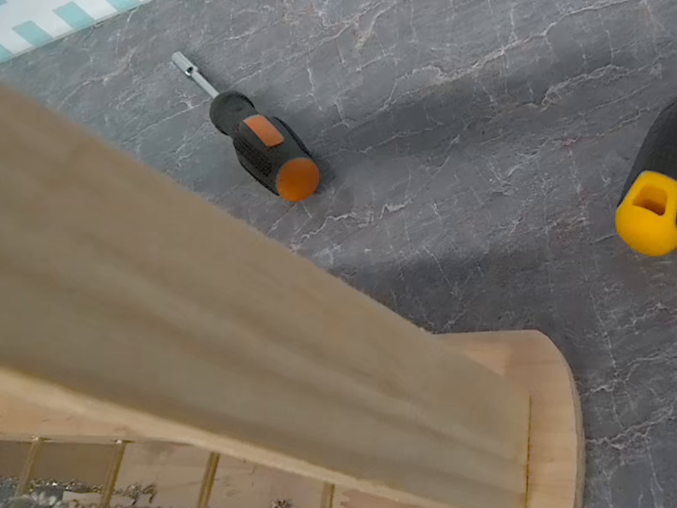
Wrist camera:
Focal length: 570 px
farther-by the surface at (550, 191) vs the surface at (370, 423): 4.6 in
range the surface at (370, 423) to the surface at (400, 178): 7.5 in
nearer item, the surface at (423, 374) vs the surface at (595, 360): the surface at (423, 374)
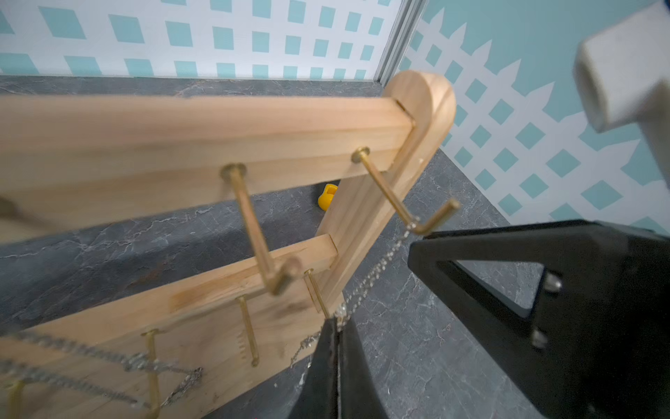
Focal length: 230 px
farther-by the surface at (561, 91) vs the surface at (387, 311): 4.2 in
range the surface at (453, 20) to the surface at (546, 199): 13.8 in
nearer item, the surface at (492, 72) vs the surface at (156, 41): the surface at (156, 41)
